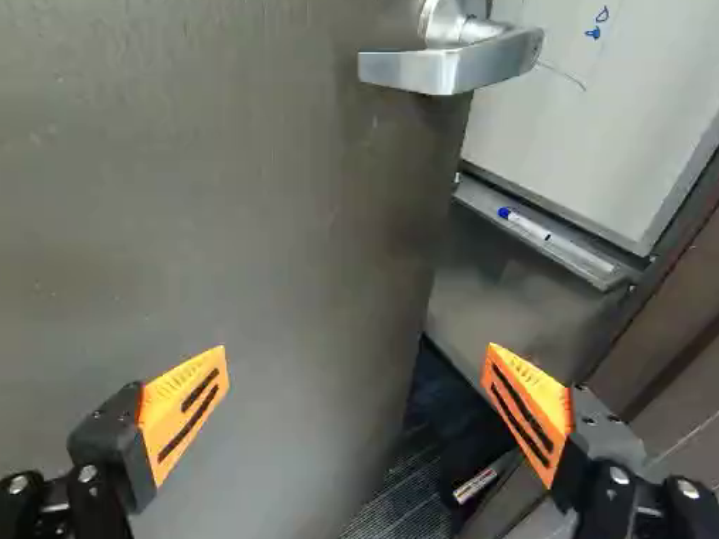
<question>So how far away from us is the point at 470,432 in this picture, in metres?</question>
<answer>1.03</answer>
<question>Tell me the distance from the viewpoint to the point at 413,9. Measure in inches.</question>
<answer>10</answer>
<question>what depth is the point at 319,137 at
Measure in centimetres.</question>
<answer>24</answer>
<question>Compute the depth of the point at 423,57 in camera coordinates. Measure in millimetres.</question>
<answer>203</answer>
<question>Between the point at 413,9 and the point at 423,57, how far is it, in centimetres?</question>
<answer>8</answer>
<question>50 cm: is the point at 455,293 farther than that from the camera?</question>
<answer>yes</answer>
